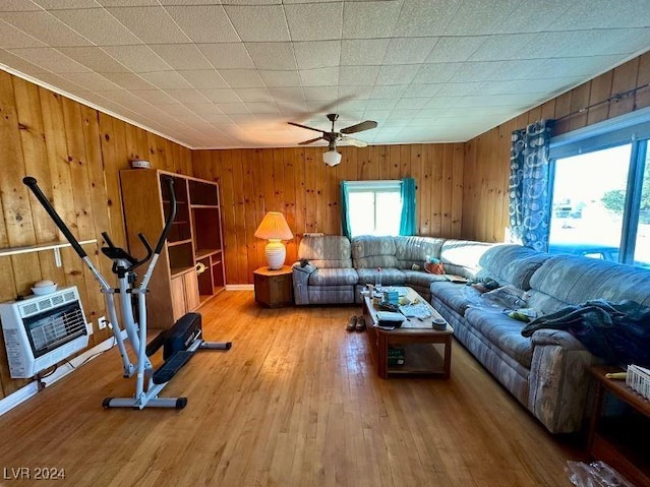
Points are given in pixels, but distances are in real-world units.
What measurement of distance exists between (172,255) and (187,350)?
1981 mm

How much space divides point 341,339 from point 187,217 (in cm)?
267

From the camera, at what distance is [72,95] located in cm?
255

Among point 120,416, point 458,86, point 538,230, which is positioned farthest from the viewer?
point 538,230

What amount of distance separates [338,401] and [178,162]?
407 centimetres

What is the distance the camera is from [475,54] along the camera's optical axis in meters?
1.99

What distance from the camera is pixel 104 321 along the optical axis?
113 inches

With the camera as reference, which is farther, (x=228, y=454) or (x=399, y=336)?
(x=399, y=336)

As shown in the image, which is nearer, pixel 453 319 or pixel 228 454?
pixel 228 454

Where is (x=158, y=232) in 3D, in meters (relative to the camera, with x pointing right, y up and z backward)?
(-1.91, 0.13, -3.25)

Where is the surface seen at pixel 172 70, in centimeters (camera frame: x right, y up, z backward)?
(-115, 130, -213)

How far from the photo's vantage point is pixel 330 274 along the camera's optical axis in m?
4.06

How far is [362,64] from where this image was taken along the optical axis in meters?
2.10

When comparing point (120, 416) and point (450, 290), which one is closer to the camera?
point (120, 416)

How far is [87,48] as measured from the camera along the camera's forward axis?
1.83 m

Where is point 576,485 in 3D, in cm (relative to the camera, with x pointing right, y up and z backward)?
(123, -118, -138)

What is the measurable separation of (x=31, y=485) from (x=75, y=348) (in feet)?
3.66

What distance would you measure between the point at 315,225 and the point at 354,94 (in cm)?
251

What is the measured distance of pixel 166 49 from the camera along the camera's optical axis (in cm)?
185

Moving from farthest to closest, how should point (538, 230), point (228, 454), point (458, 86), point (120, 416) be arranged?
point (538, 230)
point (458, 86)
point (120, 416)
point (228, 454)

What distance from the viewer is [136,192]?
10.4 feet

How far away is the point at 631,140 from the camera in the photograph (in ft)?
7.31

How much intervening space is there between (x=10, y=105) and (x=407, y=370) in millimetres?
3654
